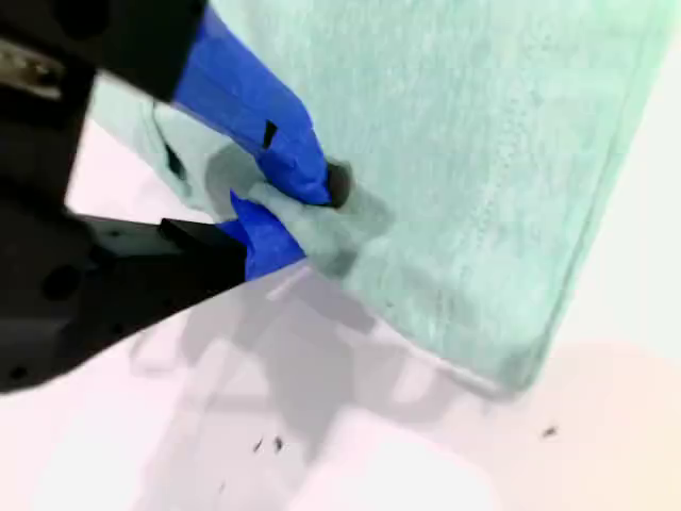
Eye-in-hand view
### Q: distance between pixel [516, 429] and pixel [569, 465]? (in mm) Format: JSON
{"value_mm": 12}

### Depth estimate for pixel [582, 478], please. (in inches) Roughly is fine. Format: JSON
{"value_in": 4}

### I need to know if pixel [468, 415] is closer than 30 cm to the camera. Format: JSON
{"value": true}

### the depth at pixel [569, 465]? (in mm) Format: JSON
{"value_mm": 98}

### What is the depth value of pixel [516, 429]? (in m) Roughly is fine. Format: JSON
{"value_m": 0.10}

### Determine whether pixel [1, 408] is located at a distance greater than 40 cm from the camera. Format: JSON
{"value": false}

